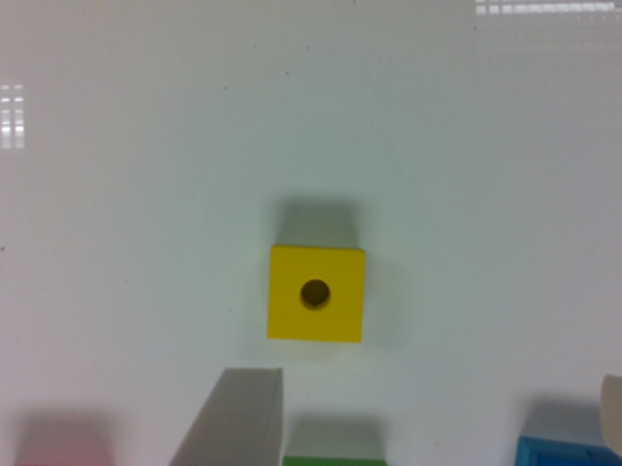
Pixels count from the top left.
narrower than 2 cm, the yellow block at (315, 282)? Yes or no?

no

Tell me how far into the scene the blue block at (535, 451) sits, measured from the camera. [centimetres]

32.2 cm

